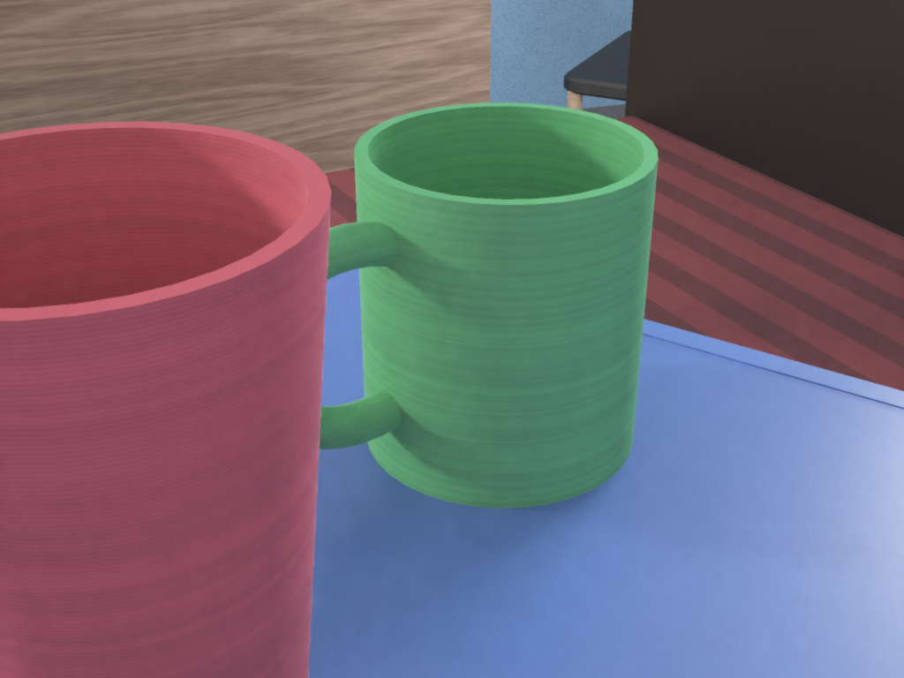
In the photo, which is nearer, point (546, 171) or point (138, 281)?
point (138, 281)

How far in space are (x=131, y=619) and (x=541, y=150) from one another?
183mm

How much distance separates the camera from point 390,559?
0.847 feet

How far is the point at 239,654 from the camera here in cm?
16.5

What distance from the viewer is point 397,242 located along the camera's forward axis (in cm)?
25.3

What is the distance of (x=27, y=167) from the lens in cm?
17.9

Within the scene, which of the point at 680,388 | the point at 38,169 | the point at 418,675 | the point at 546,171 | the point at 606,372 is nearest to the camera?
the point at 38,169

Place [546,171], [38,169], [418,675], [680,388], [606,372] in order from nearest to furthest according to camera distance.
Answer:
[38,169] < [418,675] < [606,372] < [546,171] < [680,388]

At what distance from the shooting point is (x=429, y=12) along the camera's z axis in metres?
1.23

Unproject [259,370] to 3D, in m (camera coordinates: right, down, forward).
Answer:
(-0.024, 0.004, 0.144)

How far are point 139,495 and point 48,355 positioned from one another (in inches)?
0.90

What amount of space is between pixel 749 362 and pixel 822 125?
578 mm

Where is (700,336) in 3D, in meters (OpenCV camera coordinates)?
(0.074, -0.001, 0.348)

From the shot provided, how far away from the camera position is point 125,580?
5.81 inches

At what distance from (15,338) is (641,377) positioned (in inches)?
8.90

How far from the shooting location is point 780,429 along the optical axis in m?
0.30

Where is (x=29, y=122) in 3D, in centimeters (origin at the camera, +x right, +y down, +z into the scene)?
(-39.0, -20.0, 107.6)

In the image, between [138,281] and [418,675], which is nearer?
[138,281]

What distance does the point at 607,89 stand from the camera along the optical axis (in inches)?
84.12

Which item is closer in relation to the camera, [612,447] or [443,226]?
[443,226]

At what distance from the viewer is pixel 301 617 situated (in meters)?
0.18

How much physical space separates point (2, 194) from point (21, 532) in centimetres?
6.1

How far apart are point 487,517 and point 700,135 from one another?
0.77 metres
